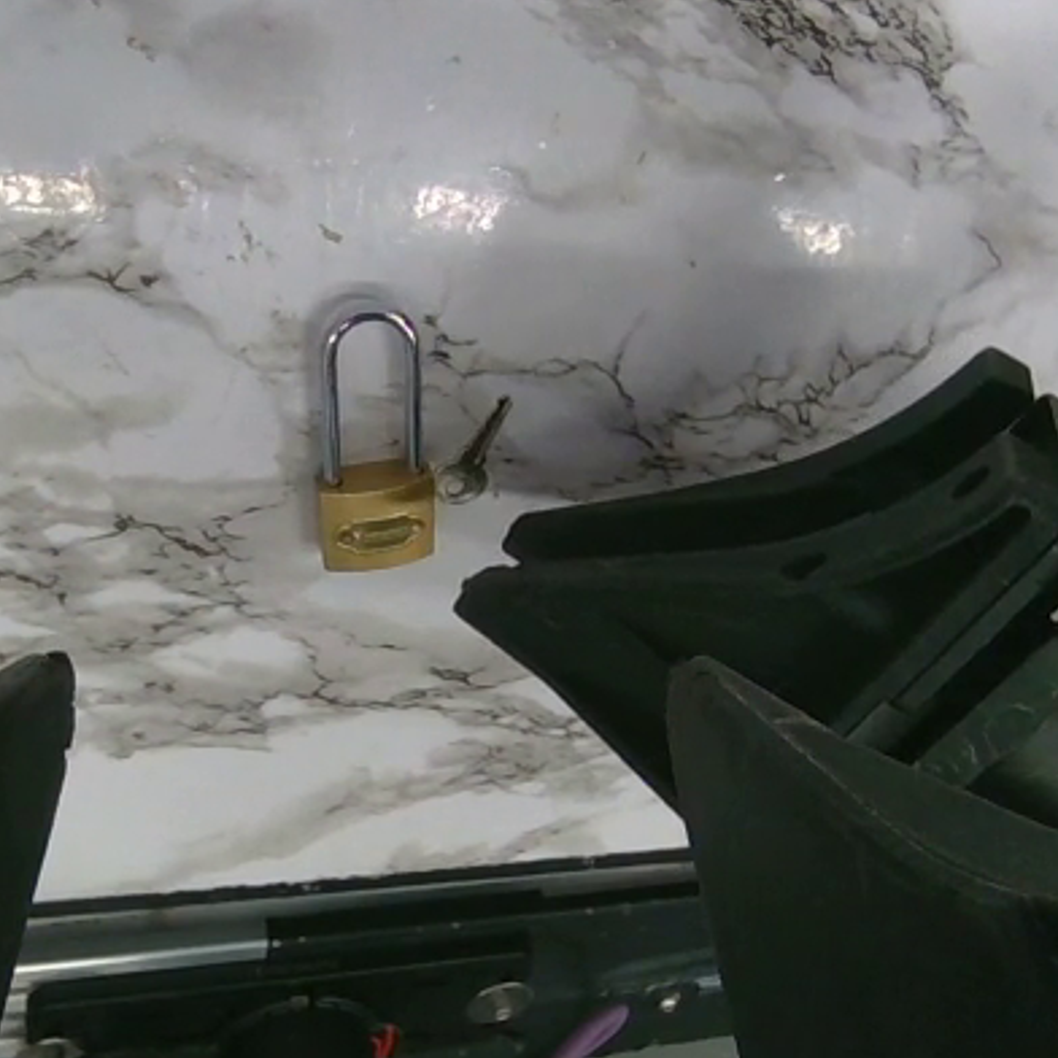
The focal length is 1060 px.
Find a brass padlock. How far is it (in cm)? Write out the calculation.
Location: (379, 506)
Endpoints: (322, 439), (422, 439)
Span in pixels = 422 - 322 = 100 px
True span ≈ 2.6 cm
Distance = focal length · true span / span in pixels = 1060 · 2.6 / 100 = 27.6 cm
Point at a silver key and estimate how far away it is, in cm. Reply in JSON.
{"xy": [462, 479], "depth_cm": 28.5}
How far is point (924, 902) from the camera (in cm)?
7.4
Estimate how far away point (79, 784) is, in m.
0.323
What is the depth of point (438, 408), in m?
0.270
